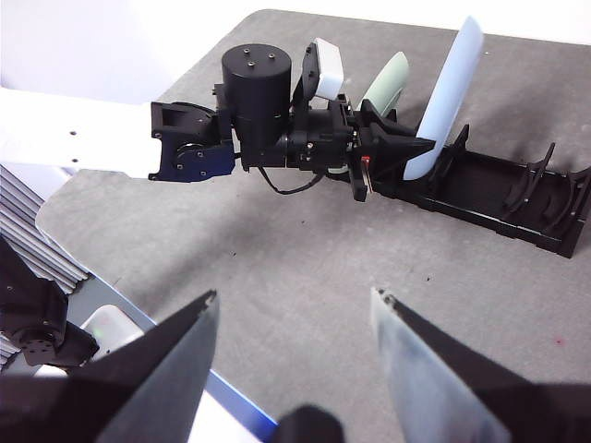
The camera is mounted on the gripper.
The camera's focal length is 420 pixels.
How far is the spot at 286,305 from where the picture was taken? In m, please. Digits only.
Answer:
0.589
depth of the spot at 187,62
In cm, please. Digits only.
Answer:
118.0
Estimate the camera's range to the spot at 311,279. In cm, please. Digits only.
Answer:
60.2
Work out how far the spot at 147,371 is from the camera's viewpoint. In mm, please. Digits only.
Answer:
80
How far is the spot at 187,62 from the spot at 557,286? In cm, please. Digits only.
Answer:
106.4
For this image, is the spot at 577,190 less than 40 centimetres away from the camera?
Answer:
no
